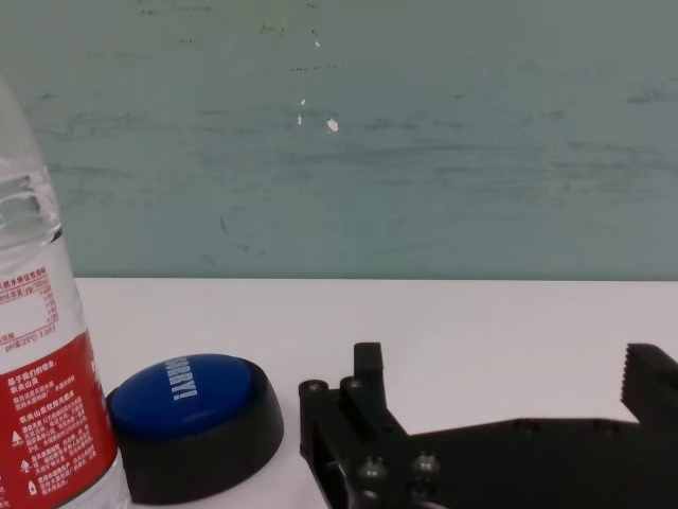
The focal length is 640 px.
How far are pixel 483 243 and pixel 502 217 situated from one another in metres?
0.024

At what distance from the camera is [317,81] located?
473mm

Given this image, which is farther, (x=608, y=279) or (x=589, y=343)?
(x=608, y=279)

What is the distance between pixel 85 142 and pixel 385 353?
1.076ft

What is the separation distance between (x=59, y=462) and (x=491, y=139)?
1.131ft

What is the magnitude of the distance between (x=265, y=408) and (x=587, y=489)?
0.697 feet

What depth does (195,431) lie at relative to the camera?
0.273 metres

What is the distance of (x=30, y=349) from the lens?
20.9 centimetres

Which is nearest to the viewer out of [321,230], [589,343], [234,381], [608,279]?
[234,381]

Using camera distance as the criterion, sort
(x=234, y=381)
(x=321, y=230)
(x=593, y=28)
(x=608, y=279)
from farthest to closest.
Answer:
(x=321, y=230), (x=608, y=279), (x=593, y=28), (x=234, y=381)

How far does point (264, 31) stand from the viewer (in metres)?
0.471

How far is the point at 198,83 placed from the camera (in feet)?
1.638

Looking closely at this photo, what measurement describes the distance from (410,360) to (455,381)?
0.036 m

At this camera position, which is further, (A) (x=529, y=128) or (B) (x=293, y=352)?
(A) (x=529, y=128)

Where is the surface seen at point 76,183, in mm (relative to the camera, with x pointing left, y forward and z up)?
(237, 562, 69)

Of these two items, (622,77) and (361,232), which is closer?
(622,77)

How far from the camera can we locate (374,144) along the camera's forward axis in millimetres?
479

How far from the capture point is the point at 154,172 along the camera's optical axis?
0.538 meters

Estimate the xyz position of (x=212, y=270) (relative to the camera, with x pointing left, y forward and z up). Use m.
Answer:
(0.118, 0.557, -0.007)

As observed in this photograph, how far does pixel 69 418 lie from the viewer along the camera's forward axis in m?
0.223

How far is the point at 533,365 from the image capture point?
1.192 ft

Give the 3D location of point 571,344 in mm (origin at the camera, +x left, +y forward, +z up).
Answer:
(-132, 383, -48)

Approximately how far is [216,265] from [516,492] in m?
0.473
